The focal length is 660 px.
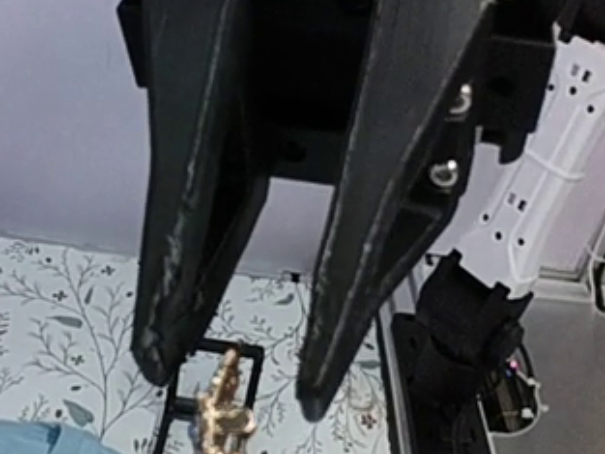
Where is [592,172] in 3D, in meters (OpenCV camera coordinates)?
(0.336, -0.057, 0.714)

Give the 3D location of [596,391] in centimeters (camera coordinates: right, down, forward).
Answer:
(30.8, 17.1, 63.2)

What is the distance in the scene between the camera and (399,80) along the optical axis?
11.0 centimetres

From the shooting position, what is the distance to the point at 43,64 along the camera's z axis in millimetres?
617

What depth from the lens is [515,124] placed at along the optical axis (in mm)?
155

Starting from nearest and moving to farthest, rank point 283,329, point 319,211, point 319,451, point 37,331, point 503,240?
point 503,240 < point 319,451 < point 37,331 < point 283,329 < point 319,211

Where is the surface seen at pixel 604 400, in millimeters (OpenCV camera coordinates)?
(313, 179, 622)

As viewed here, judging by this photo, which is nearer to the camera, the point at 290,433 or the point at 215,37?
the point at 215,37

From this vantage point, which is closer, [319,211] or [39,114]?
[39,114]

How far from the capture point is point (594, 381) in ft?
2.106

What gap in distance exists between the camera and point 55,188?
69.9 centimetres

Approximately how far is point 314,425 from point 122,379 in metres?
0.167

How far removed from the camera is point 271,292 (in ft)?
2.219

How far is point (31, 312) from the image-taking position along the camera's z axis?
58.0cm

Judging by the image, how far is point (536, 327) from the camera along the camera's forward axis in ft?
2.302

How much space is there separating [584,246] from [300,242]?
35.3 centimetres

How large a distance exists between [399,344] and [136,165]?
0.331 metres

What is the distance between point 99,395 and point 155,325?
449 mm

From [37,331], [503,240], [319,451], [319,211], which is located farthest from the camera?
[319,211]

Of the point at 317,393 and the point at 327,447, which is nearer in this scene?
the point at 317,393

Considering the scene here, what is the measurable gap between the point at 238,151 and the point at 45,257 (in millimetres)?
578

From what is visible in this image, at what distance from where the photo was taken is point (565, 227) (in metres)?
0.753

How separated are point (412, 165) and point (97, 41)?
0.571 meters
